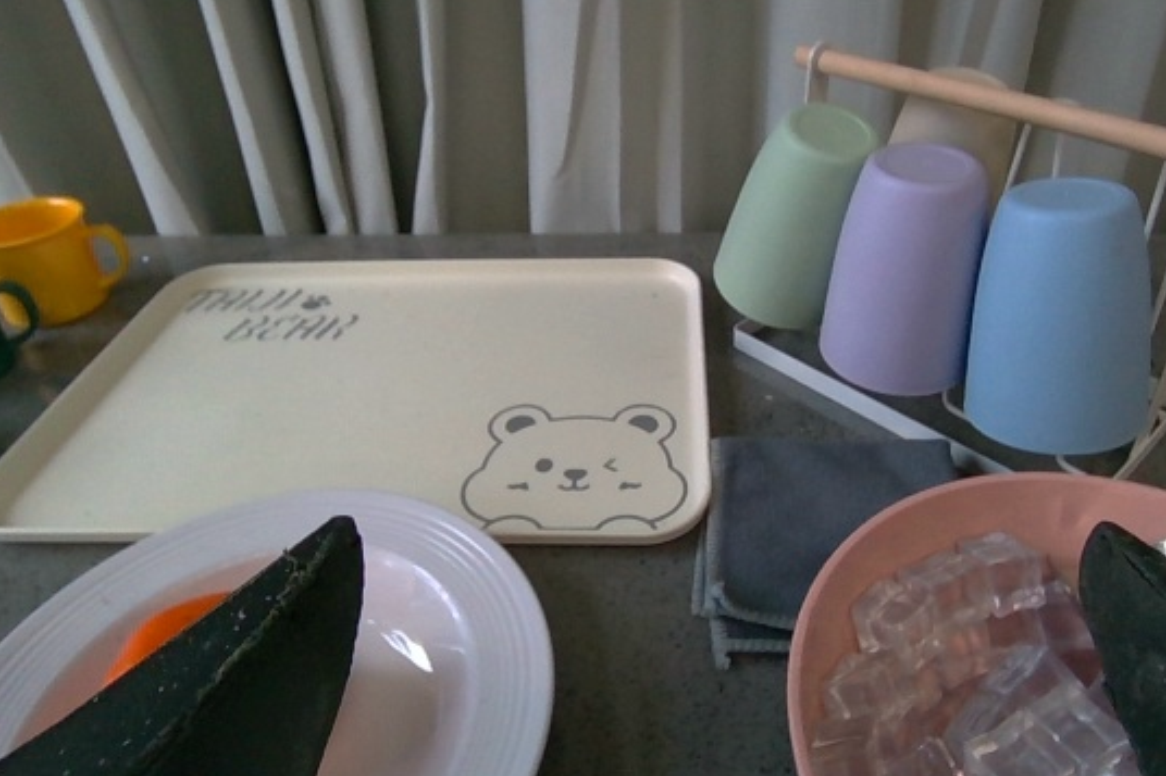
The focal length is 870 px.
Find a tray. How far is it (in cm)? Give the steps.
Pixel: (527, 396)
Edges: (55, 401), (705, 401)
Size in pixels = 705 - 55 = 650 px
Physical size ≈ 38.4 cm
Distance = focal length · physical size / size in pixels = 870 · 38.4 / 650 = 51.4 cm
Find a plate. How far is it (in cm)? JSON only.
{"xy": [436, 748], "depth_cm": 32.0}
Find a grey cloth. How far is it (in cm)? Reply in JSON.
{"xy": [788, 503], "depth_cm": 41.8}
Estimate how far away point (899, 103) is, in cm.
54.4
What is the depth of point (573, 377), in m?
0.529
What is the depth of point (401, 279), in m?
0.635
